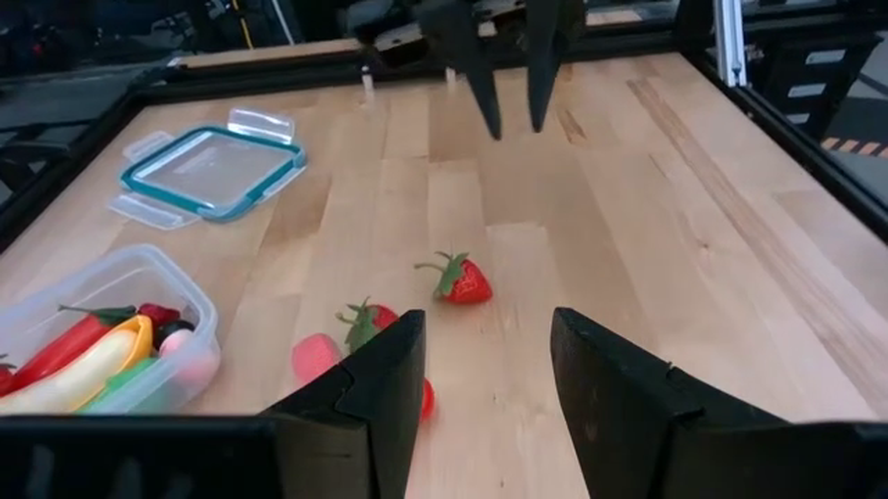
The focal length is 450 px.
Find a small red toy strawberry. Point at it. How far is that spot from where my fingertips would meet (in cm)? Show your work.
Where the fingertips would meet: at (489, 332), depth ≈ 11.0 cm
Small red toy strawberry: at (464, 286), depth ≈ 29.9 cm
Ahead = object depth - fingertip depth = 29.9 - 11.0 = 18.9 cm
Right of the fingertips ≈ 0.0 cm
Down from the fingertips ≈ 0.2 cm
Distance = √(ahead² + right² + down²) = √(18.9² + 0.0² + 0.2²) = 18.9 cm
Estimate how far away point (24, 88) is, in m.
2.907
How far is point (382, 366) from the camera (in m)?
0.075
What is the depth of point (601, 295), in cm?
30.6
